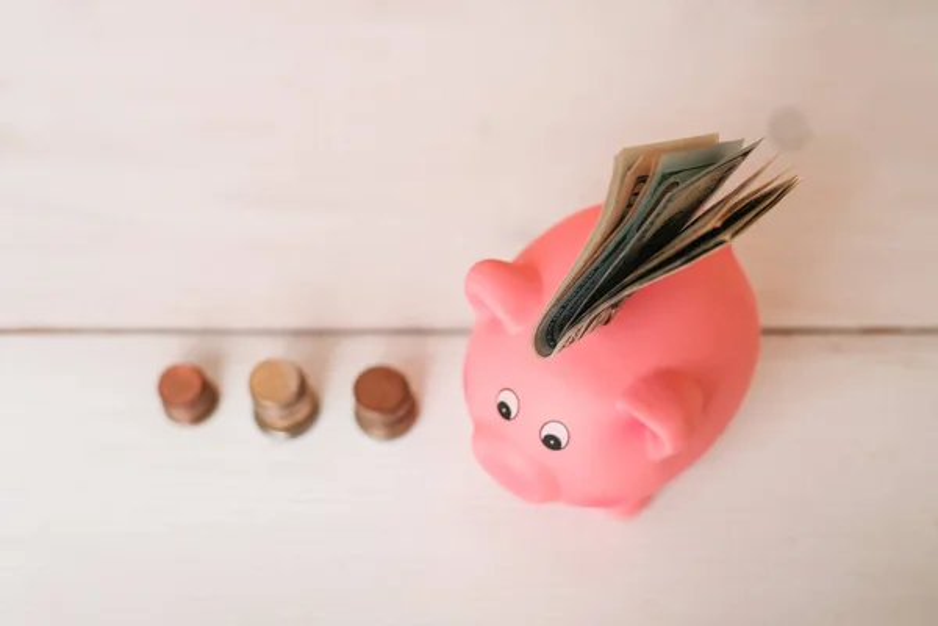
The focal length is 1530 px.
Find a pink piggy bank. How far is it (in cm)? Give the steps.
Location: (604, 376)
Edges: (469, 410), (757, 335)
Size in pixels = √((757 - 469)² + (410 - 335)²) = 298 px
Real size ≈ 10.1 cm
Depth = focal length · real size / size in pixels = 1530 · 10.1 / 298 = 51.9 cm
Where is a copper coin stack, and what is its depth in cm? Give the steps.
Location: (282, 399)
Edges: (266, 360), (297, 435)
Size in pixels = √((297 - 266)² + (435 - 360)²) = 81 px
Real size ≈ 3.2 cm
Depth = focal length · real size / size in pixels = 1530 · 3.2 / 81 = 60.4 cm
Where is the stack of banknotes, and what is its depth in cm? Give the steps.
Location: (654, 229)
Edges: (532, 338), (760, 141)
Size in pixels = √((760 - 532)² + (338 - 141)²) = 301 px
Real size ≈ 9.1 cm
Depth = focal length · real size / size in pixels = 1530 · 9.1 / 301 = 46.3 cm
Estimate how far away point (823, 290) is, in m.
0.634
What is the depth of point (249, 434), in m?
0.619
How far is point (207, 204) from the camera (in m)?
0.656
